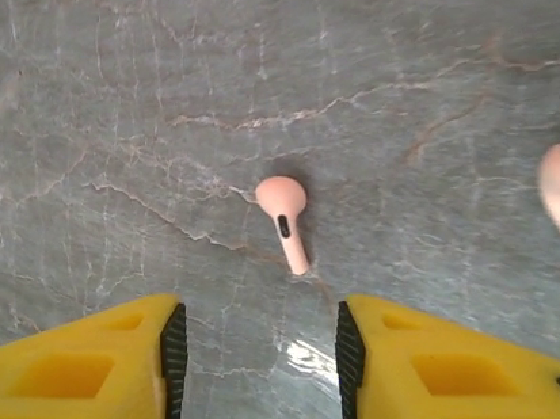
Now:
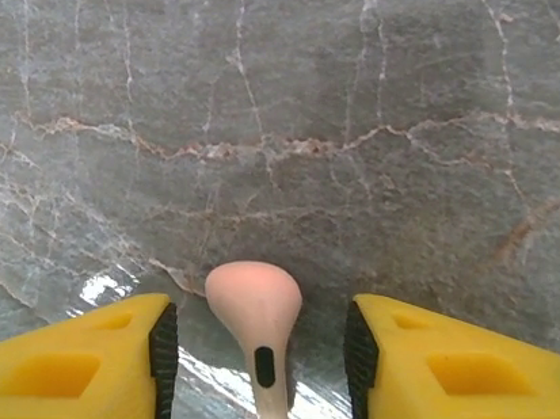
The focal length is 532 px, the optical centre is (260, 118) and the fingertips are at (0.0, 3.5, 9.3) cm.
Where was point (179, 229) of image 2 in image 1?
[243, 168]
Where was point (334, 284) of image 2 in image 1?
[324, 188]
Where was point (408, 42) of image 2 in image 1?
[345, 52]
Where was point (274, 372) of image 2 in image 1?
[289, 228]
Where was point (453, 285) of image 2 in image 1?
[386, 180]
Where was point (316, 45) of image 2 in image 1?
[300, 60]
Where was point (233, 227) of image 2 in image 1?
[270, 163]
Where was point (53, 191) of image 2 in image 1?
[178, 156]
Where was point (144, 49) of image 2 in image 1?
[216, 74]
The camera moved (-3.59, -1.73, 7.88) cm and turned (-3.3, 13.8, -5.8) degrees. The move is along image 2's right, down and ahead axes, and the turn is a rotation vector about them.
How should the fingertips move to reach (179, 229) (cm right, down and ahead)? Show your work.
Same point in image 1: (243, 168)
Lens distortion: small
Corrected for the turn = (243, 168) rotated by (3.3, -13.8, 5.8) degrees = (108, 130)
Parallax in y = 130 - 229 = -99 px
Pixels from centre = 130 - 118 = 12 px
Depth = (focal length * move down - pixels from centre * move ahead) / parallax = (532 * (-1.73) - 12 * 7.88) / (-99) = (-920.36 - 94.56) / (-99) = -1014.92 / (-99) = 10.3 cm
Right of the camera = (x - centre x) * depth / focal length = (179 - 260) * 10.3 / 532 = -1.6 cm
Down from the camera = (y - centre y) * depth / focal length = (229 - 118) * 10.3 / 532 = 2.1 cm
From the fingertips = (right, down, depth) - fingertips = (-1.6, 2.1, 10.3) - (0.0, 3.5, 9.3) = (-1.6, -1.4, 1.0) cm
Would the fingertips close on that exact spot? maybe
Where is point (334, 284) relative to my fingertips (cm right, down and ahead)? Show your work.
Same point in image 1: (324, 188)
Lens distortion: small
Corrected for the turn = (324, 188) rotated by (3.3, -13.8, 5.8) degrees = (190, 157)
Parallax in x = 190 - 334 = -144 px
Pixels from centre = 190 - 260 = -70 px
Depth = (focal length * move right - pixels from centre * move ahead) / parallax = (532 * (-3.59) - (-70) * 7.88) / (-144) = (-1909.88 - (-551.6)) / (-144) = -1358.28 / (-144) = 9.4 cm
Right of the camera = (x - centre x) * depth / focal length = (334 - 260) * 9.4 / 532 = 1.3 cm
Down from the camera = (y - centre y) * depth / focal length = (284 - 118) * 9.4 / 532 = 2.9 cm
From the fingertips = (right, down, depth) - fingertips = (1.3, 2.9, 9.4) - (0.0, 3.5, 9.3) = (1.3, -0.6, 0.1) cm
Would the fingertips close on that exact spot? yes
